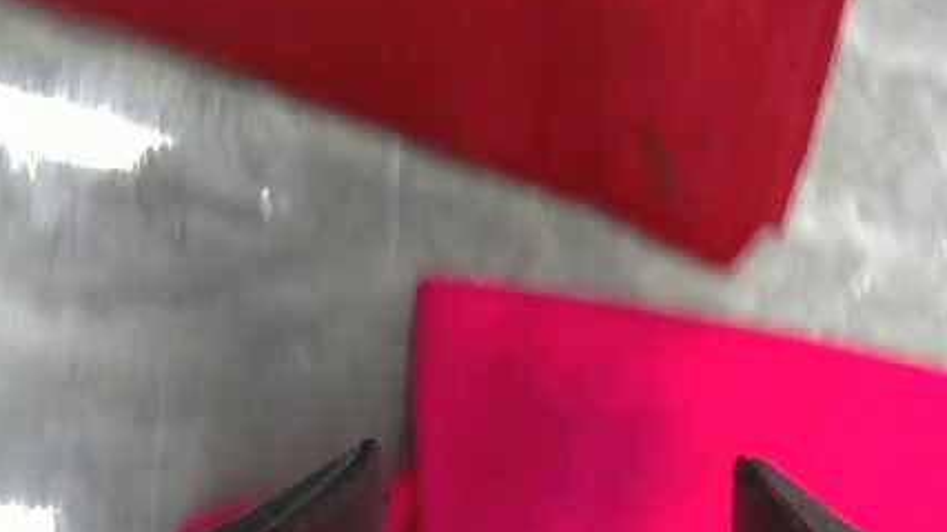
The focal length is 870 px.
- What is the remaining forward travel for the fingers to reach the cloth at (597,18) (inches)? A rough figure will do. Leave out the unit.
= 3
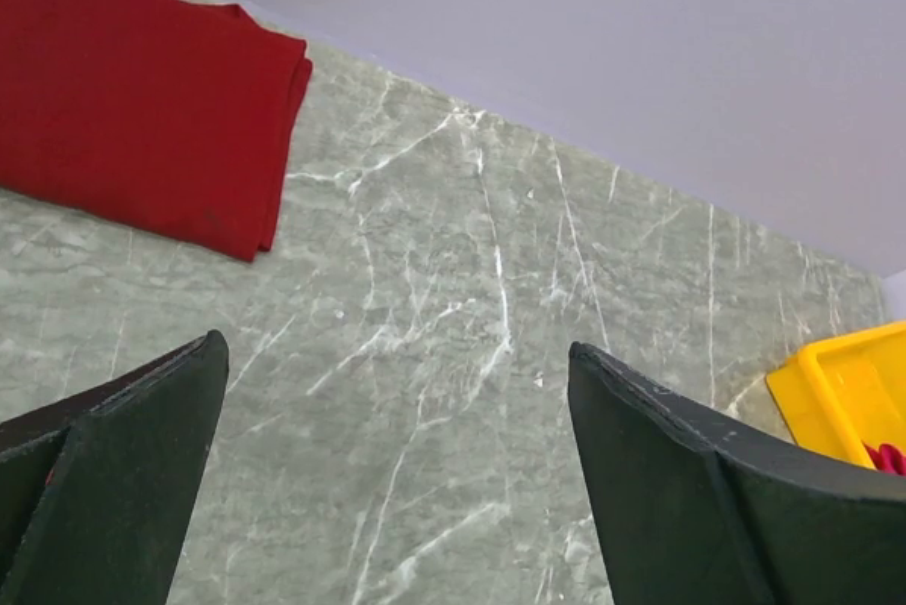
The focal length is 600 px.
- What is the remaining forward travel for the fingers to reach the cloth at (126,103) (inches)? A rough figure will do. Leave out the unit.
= 11
